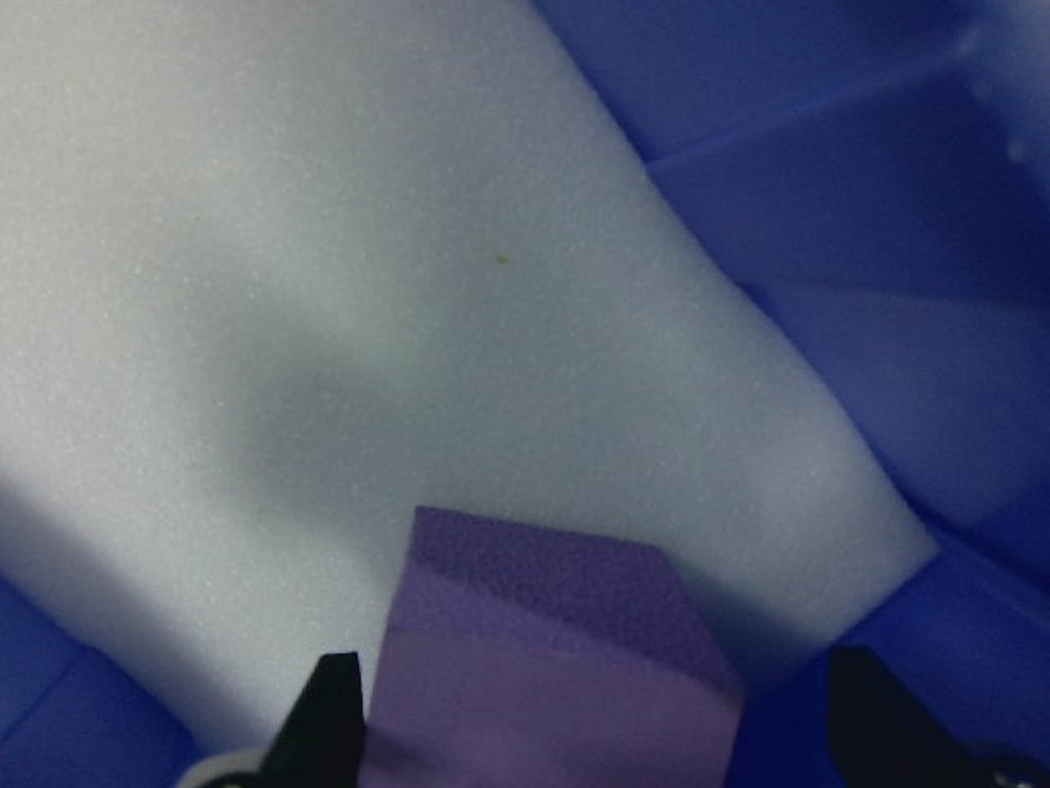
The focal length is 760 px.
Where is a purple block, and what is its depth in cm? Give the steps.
Position in the image: (548, 673)
Opposite edges: (382, 645), (741, 697)
Span in pixels = √((741 - 382)² + (697 - 645)²) = 363 px
True span ≈ 5.9 cm
Depth = focal length × true span / span in pixels = 760 × 5.9 / 363 = 12.4 cm
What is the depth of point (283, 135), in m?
0.161
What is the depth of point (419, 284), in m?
0.168
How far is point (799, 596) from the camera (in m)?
0.187
